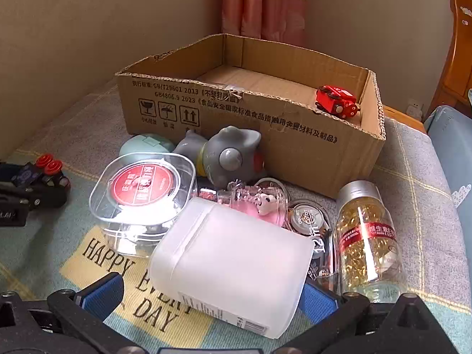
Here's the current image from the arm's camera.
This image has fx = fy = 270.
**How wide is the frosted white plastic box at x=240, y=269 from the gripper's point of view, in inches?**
3.2 inches

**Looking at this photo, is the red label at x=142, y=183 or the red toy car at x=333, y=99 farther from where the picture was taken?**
the red toy car

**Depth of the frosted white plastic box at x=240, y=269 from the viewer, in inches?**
5.4 inches

